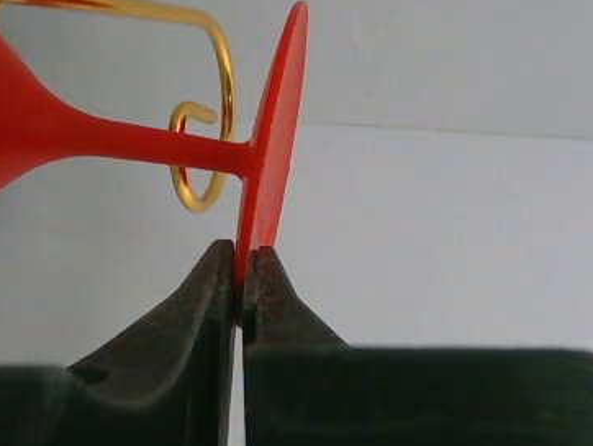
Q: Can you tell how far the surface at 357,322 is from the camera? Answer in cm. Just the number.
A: 42.8
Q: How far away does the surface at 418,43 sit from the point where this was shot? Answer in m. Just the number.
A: 0.390
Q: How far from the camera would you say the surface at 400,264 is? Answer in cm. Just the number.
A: 43.6
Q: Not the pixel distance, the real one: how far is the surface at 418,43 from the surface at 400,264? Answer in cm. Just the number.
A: 14.5
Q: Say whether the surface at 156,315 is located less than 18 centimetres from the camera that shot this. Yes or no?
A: yes
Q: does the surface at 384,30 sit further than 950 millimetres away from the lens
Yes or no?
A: no
